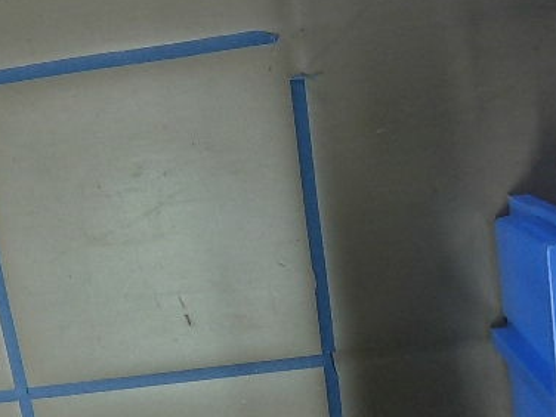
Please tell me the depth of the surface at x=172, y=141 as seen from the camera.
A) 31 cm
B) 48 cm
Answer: B) 48 cm
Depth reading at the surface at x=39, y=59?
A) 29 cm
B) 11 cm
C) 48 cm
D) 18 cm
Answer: C) 48 cm
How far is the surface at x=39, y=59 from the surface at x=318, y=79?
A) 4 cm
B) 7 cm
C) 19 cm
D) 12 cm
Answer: C) 19 cm
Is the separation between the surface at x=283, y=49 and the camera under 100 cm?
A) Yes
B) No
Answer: A) Yes
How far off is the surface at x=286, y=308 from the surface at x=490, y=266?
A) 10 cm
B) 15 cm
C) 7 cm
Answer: B) 15 cm
